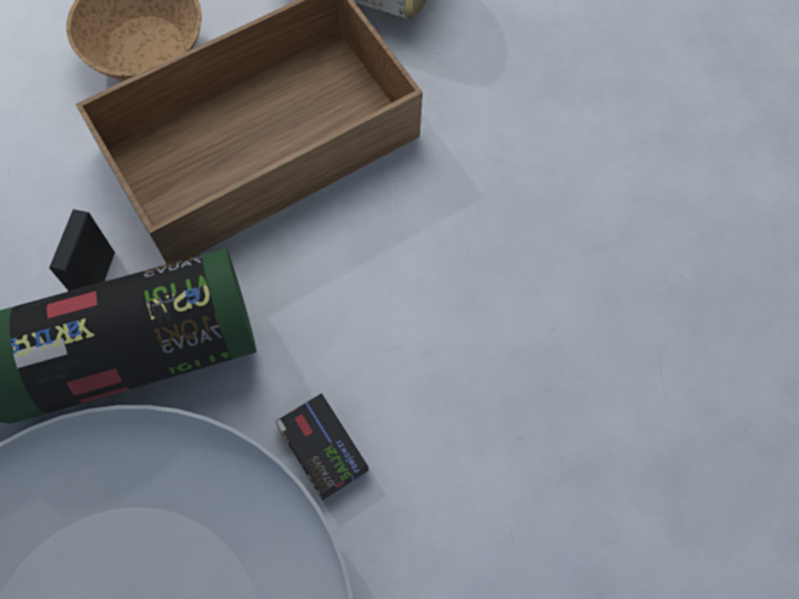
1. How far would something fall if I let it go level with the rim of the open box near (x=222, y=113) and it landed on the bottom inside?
0.05 m
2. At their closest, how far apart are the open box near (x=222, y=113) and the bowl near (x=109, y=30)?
0.01 m
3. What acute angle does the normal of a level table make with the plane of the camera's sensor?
67°
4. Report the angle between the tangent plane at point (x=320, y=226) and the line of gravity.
90°
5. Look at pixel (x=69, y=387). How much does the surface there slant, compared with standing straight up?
25°
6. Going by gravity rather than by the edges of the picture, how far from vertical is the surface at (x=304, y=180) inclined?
0°
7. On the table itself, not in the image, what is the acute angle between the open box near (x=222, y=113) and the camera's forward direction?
56°
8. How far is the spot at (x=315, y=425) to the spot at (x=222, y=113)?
0.25 m
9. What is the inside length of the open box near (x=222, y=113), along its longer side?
0.19 m
